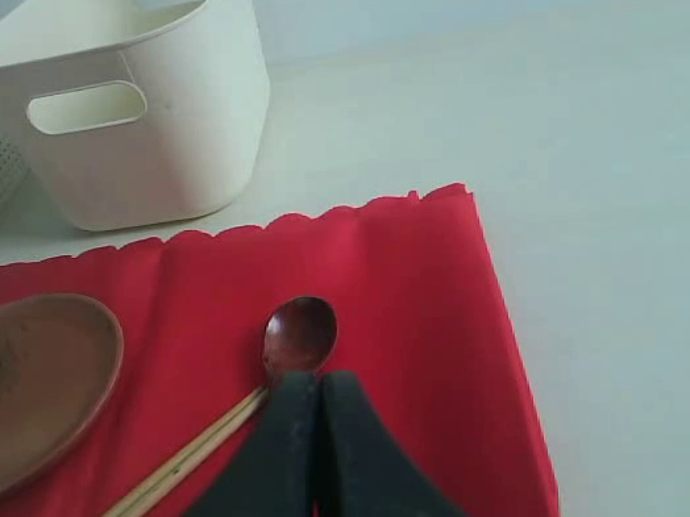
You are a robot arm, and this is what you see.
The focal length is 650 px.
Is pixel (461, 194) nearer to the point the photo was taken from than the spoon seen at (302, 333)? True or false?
false
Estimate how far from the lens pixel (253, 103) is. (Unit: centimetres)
~52.1 centimetres
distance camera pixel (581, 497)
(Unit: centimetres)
~27.0 centimetres
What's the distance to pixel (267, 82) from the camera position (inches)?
~23.5 inches
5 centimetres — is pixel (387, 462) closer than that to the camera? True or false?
false
